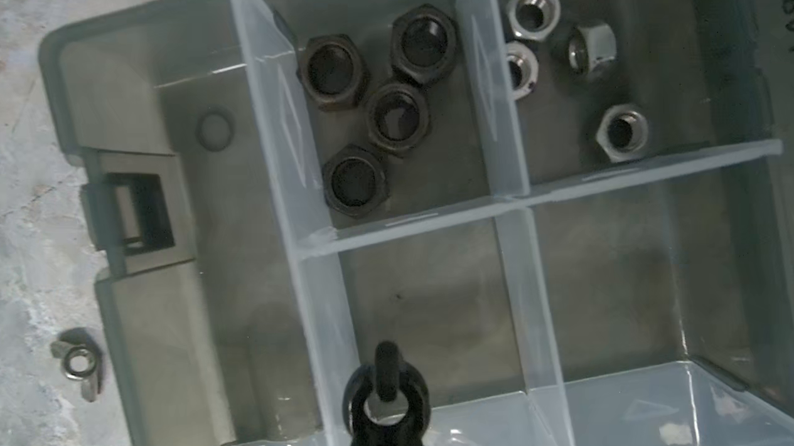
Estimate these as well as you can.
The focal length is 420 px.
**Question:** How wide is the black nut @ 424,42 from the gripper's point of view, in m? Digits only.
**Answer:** 0.024

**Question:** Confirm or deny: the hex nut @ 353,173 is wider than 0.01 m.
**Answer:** Yes

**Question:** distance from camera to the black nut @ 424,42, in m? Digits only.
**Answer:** 0.154

